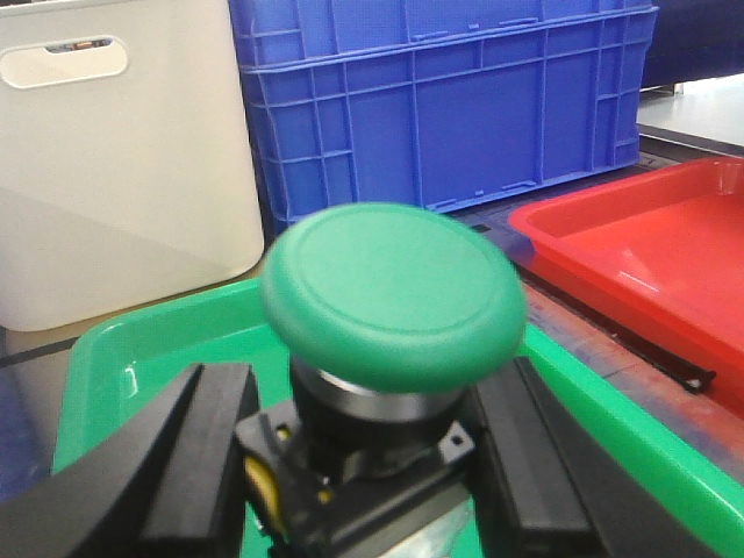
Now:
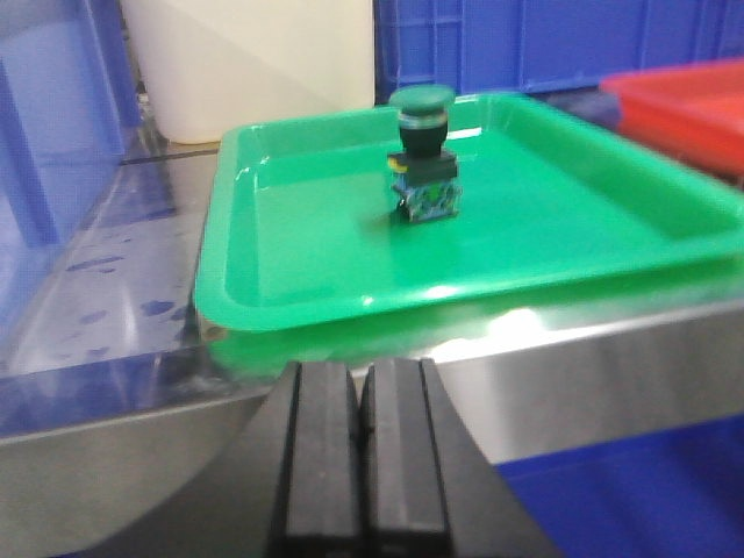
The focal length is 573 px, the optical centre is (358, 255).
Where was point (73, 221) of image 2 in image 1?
out of view
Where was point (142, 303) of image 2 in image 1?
out of view
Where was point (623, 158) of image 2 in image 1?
[568, 384]
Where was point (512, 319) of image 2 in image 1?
out of view
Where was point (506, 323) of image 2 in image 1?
out of view
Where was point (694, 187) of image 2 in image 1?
[668, 459]
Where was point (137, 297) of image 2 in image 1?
out of view
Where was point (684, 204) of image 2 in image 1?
[658, 475]
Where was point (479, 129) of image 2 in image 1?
hidden
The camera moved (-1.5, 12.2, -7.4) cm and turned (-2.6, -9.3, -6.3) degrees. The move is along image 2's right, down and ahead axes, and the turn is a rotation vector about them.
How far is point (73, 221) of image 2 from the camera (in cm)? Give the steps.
In image 1: out of view, so can't triangulate
Depth by eye ≈ 38.2 cm
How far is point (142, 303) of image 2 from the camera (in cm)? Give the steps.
In image 1: out of view, so can't triangulate
Depth by eye ≈ 29.3 cm
